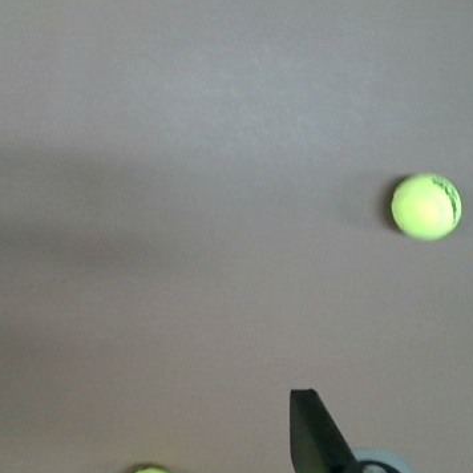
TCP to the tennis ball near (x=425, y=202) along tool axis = 14in.
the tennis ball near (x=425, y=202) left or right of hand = Right.
